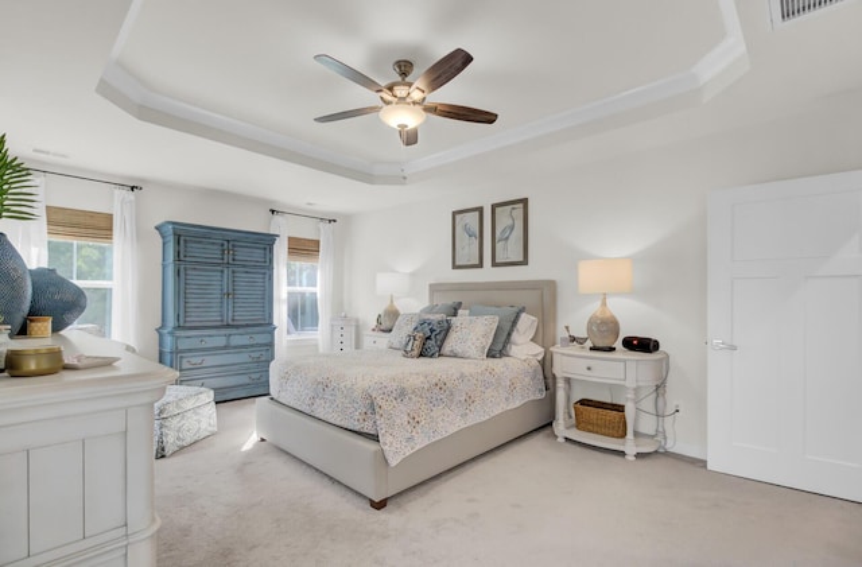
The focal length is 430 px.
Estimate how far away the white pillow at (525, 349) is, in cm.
387.9
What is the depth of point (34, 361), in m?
0.869
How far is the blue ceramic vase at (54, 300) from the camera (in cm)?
171.9
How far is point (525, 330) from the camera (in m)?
3.994
